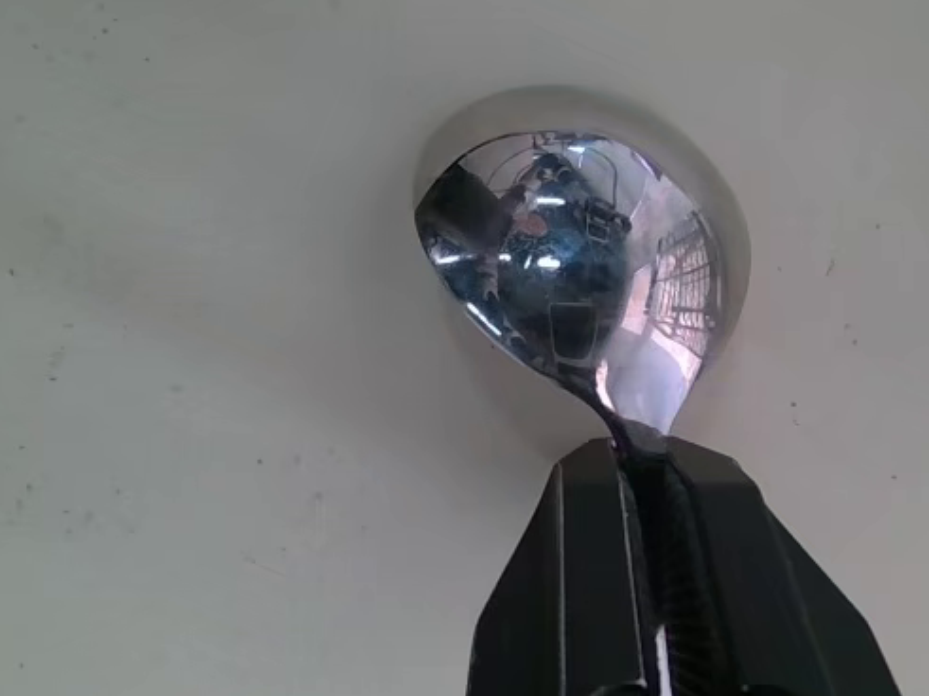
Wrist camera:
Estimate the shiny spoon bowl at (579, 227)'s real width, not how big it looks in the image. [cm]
I'd put it at 4.8 centimeters.
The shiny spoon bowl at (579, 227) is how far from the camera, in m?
Approximately 0.092 meters.
